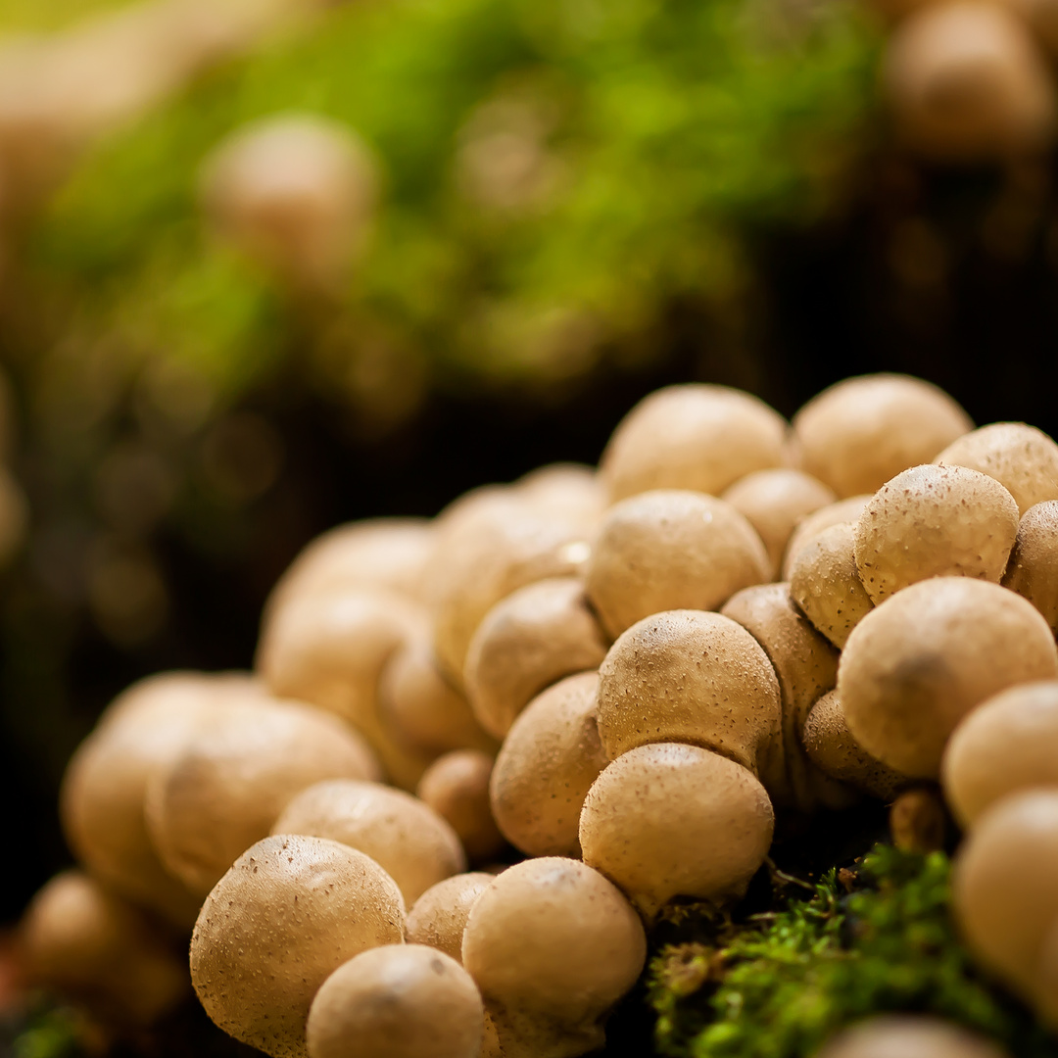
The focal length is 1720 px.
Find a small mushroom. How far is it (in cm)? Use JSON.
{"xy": [378, 831], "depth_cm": 17.6}
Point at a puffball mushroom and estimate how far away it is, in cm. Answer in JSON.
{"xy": [243, 782], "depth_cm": 18.7}
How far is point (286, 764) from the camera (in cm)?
18.9
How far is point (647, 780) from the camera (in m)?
0.157
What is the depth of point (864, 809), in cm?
17.0
